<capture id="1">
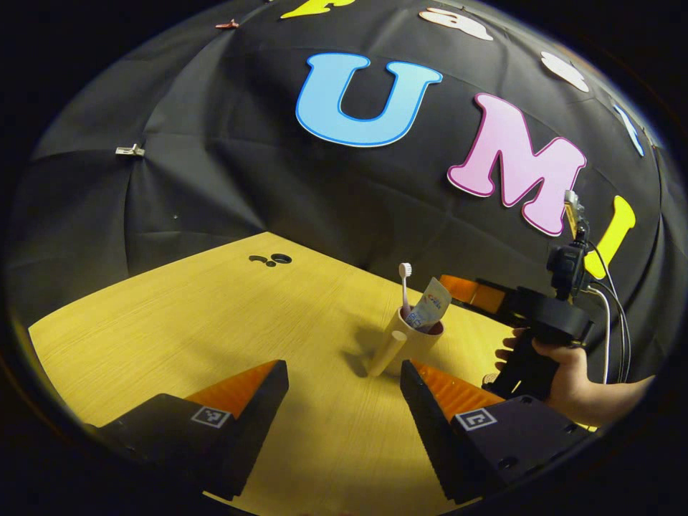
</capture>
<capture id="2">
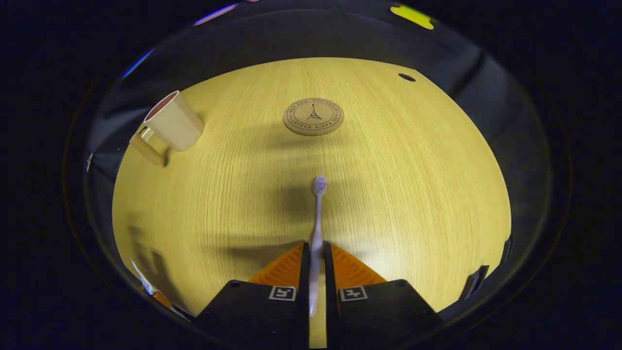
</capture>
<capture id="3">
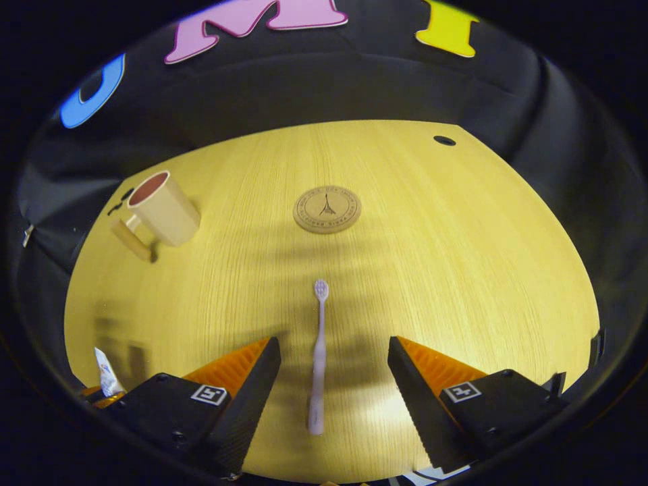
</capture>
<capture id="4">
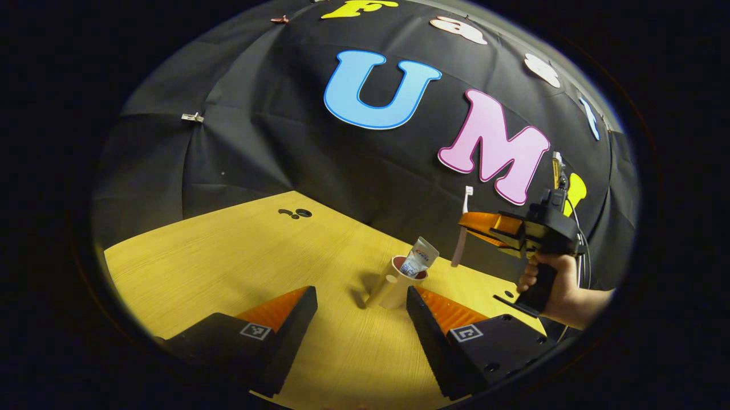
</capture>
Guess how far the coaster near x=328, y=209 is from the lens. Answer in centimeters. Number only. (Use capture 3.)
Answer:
28.1
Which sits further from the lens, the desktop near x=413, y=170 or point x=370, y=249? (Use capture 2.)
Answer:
desktop near x=413, y=170
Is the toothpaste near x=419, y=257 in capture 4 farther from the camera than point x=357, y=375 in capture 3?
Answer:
Yes.
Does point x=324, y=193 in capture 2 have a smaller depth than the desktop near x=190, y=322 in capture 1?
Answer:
Yes.
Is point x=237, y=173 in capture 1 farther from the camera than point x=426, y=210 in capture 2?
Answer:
Yes.
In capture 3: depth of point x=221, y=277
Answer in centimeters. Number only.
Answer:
23.5
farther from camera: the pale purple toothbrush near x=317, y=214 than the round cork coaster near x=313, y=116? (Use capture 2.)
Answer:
No.
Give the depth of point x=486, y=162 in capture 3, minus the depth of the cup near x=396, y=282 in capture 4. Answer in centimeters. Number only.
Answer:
11.0
